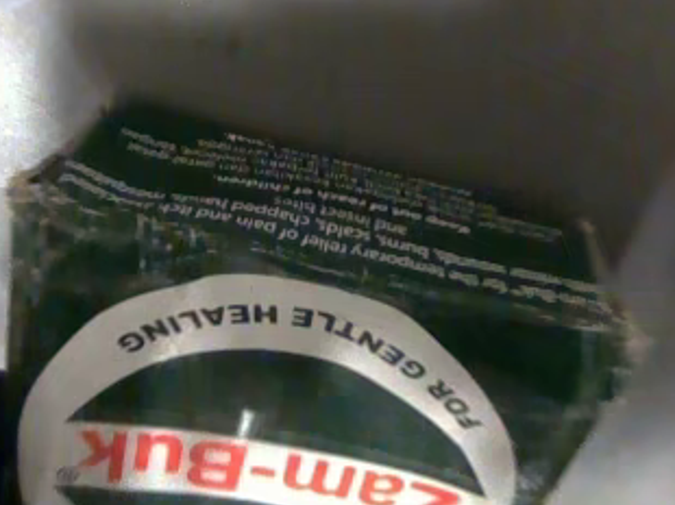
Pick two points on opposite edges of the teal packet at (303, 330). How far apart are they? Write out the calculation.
Real size ≈ 6.3 cm
Endpoints: (12, 326), (628, 335)
Size in pixels = √((628 - 12)² + (335 - 326)²) = 616 px
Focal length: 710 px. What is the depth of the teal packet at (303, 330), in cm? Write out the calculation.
Distance = focal length × real size / size in pixels = 710 × 6.3 / 616 = 7.3 cm
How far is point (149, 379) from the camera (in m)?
0.073
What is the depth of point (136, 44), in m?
0.084
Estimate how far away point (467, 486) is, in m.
0.078
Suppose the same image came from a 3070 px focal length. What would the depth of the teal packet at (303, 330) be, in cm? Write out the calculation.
Distance = focal length × real size / size in pixels = 3070 × 6.3 / 616 = 31.4 cm
